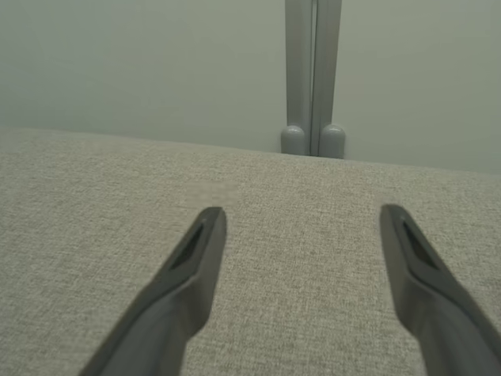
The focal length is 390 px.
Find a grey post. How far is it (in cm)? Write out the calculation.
Location: (314, 21)
Edges: (285, 29), (340, 30)
Size in the image = √((340 - 285)² + (30 - 29)²) = 55 px
True size ≈ 7.0 cm
Depth = focal length · true size / size in the image = 390 · 7.0 / 55 = 49.6 cm
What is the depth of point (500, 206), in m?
0.256
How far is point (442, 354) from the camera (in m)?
0.071
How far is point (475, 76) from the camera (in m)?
0.503
